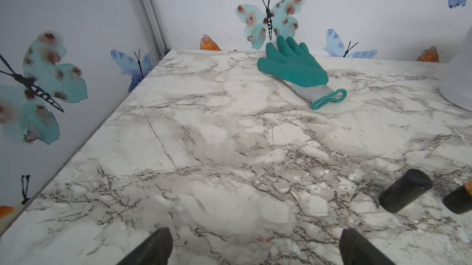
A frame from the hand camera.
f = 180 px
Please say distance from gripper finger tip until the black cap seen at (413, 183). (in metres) around 0.141 m
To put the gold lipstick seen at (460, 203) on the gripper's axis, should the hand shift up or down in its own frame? down
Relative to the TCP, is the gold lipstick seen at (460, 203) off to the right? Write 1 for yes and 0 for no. 1
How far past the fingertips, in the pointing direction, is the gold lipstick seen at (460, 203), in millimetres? around 58 mm
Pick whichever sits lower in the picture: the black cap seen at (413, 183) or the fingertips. the fingertips
